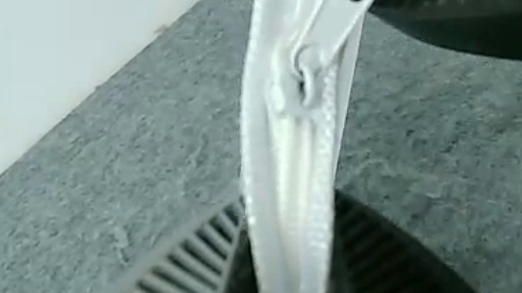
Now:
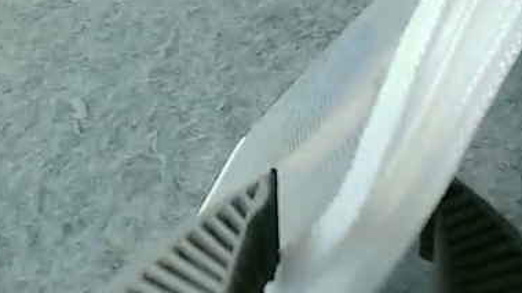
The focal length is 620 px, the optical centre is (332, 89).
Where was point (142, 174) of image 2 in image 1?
out of view
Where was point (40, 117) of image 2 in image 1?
[86, 255]
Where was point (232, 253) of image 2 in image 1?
on the gripper
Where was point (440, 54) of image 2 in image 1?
moved
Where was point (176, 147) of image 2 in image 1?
hidden
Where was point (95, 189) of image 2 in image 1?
out of view
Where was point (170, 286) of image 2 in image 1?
on the gripper
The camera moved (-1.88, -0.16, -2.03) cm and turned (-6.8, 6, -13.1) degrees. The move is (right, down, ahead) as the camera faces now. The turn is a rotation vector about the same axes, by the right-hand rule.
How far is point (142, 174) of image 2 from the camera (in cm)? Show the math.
Match in image 1: out of view, so can't triangulate
Depth by eye ≈ 32.7 cm
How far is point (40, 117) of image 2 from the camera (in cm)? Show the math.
Match in image 1: (86, 255)
Lens distortion: small
Without the rotation = (86, 255) rotated by (6.8, -6, 13.1) degrees = (-11, 116)
Parallax in x = -11 - 40 = -51 px
Pixels from centre = -11 - 332 = -343 px
Depth = (focal length * move right - pixels from centre * move ahead) / parallax = (620 * (-1.88) - (-343) * (-2.03)) / (-51) = (-1165.6 - 696.29) / (-51) = -1861.89 / (-51) = 36.5 cm
